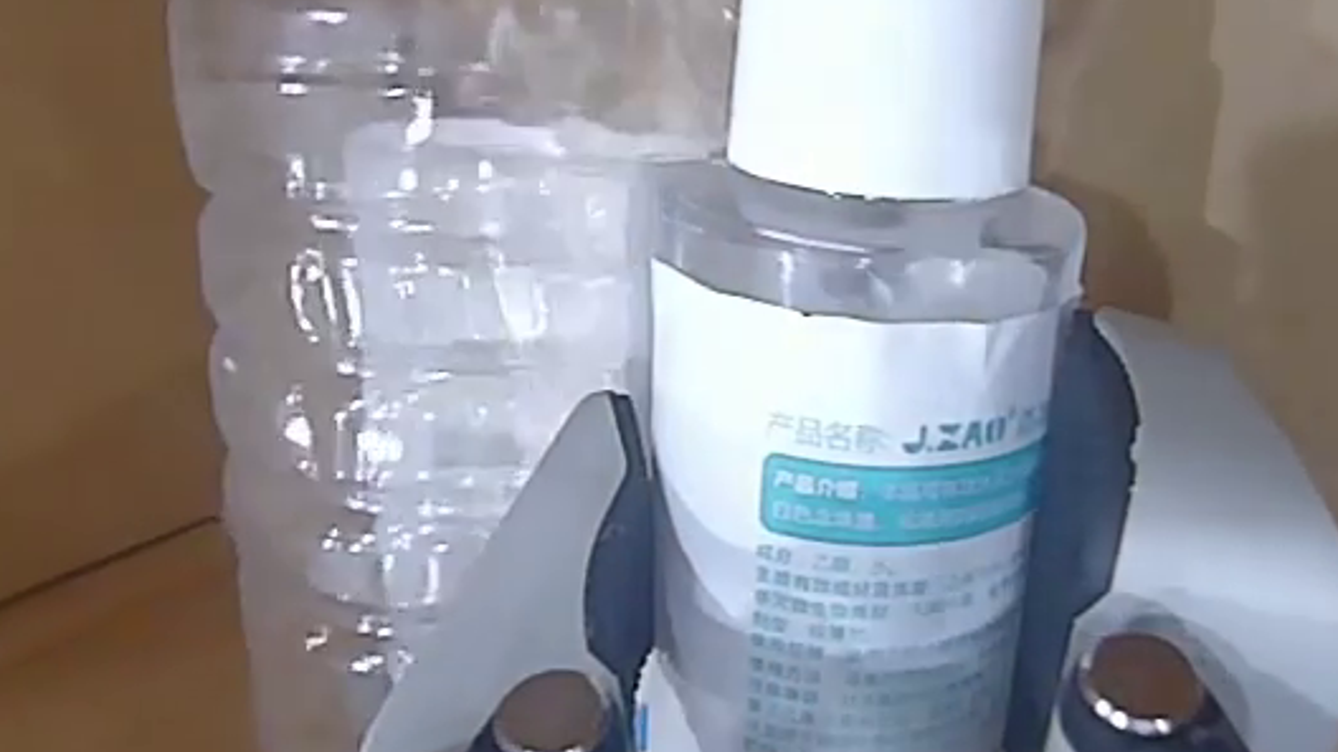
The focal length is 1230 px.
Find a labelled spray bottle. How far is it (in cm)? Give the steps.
Position in the image: (855, 289)
Endpoints: (648, 286), (1054, 348)
Apparent size = √((1054 − 648)² + (348 − 286)²) = 411 px
Physical size ≈ 3.5 cm
Distance = focal length × physical size ÷ apparent size = 1230 × 3.5 ÷ 411 = 10.5 cm
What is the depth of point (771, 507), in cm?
10.3
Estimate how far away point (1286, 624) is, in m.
0.092
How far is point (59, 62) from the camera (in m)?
0.159
